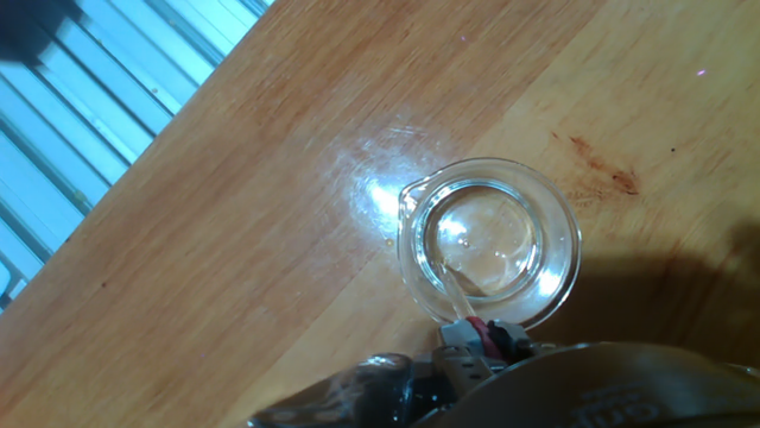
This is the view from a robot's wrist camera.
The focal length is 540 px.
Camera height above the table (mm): 344
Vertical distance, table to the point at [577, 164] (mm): 0
